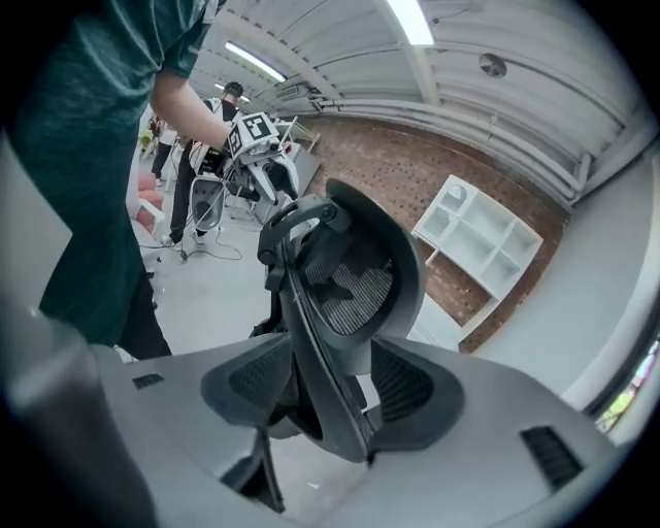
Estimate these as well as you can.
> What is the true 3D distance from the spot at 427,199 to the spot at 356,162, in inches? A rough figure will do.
48 in
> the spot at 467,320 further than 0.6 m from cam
Yes
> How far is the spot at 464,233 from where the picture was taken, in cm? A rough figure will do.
122 cm
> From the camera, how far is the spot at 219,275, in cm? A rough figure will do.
127 cm
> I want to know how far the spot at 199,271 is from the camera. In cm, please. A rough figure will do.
117 cm
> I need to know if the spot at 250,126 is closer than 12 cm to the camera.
No
